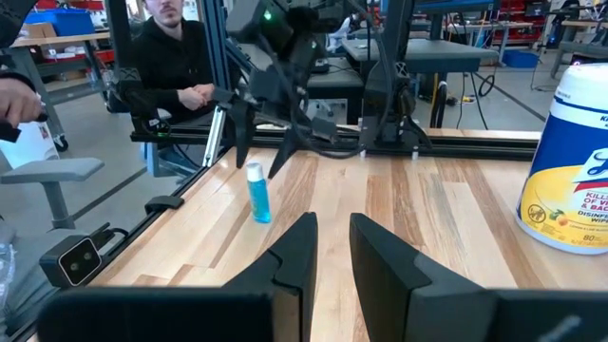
**Depth to the surface at (508, 199), please. Report lengths in inches. Answer in a sentence.**
The depth of the surface at (508, 199) is 19.5 inches.

**Depth to the surface at (393, 249), please. Report lengths in inches. Answer in a sentence.**
The depth of the surface at (393, 249) is 3.0 inches.

**Depth to the surface at (438, 43), please. Report lengths in inches. Answer in a sentence.**
The depth of the surface at (438, 43) is 50.2 inches.

**Depth to the surface at (223, 122), please. Report lengths in inches. Answer in a sentence.**
The depth of the surface at (223, 122) is 27.2 inches.

**Depth to the surface at (100, 104), please. Report lengths in inches. Answer in a sentence.**
The depth of the surface at (100, 104) is 184.8 inches.

**Depth to the surface at (345, 132), please. Report lengths in inches. Answer in a sentence.**
The depth of the surface at (345, 132) is 29.3 inches.

